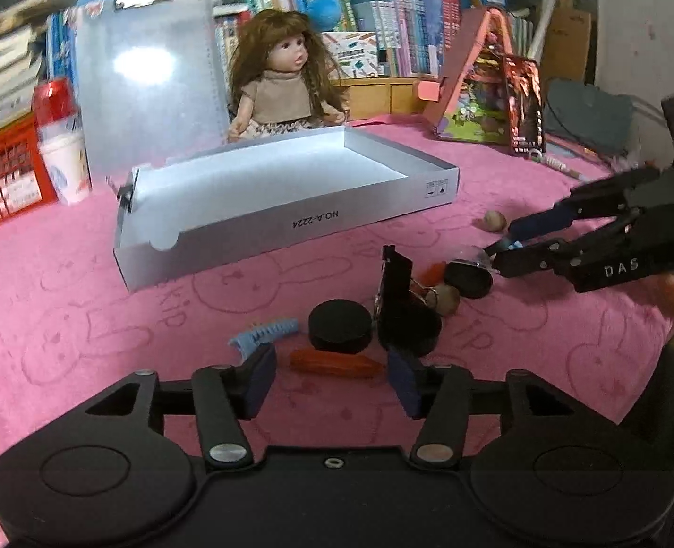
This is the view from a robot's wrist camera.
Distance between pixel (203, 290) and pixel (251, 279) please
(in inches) 1.3
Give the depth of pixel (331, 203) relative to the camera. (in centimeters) 26.3
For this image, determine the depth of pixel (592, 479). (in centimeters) 4.3
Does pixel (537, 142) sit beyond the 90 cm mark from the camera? no
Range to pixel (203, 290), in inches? 8.8
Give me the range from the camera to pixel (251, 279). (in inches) 9.2
